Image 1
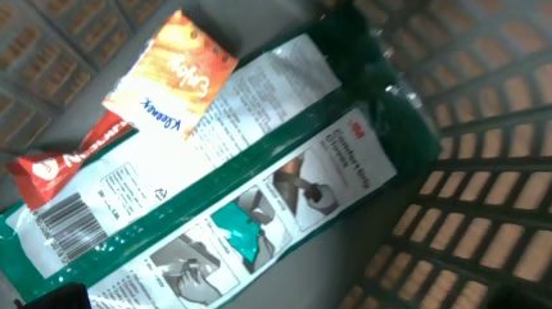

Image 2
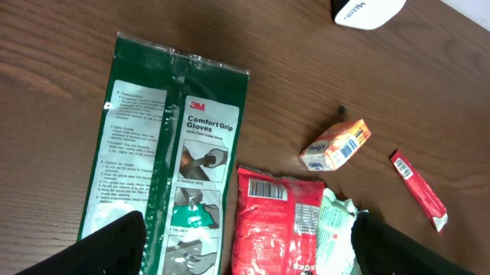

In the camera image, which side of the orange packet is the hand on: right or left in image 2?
left
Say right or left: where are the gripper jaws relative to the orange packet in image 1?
right
